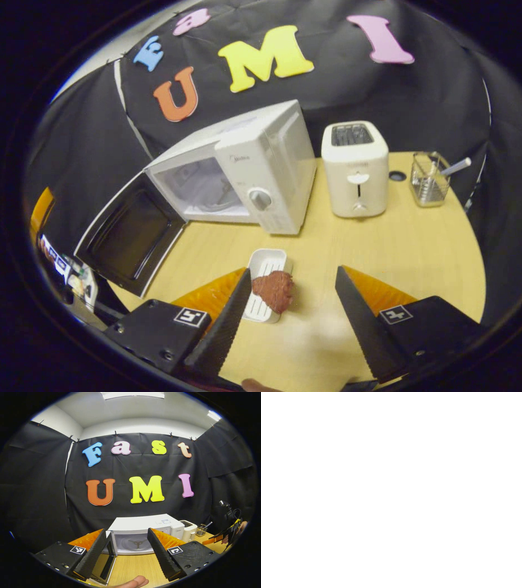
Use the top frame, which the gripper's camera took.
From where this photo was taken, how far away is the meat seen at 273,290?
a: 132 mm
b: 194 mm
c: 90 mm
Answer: b
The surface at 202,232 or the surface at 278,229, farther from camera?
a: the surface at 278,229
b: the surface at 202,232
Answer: b
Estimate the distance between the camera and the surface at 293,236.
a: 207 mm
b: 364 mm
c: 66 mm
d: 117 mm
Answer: b
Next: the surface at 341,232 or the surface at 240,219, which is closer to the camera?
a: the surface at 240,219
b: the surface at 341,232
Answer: b
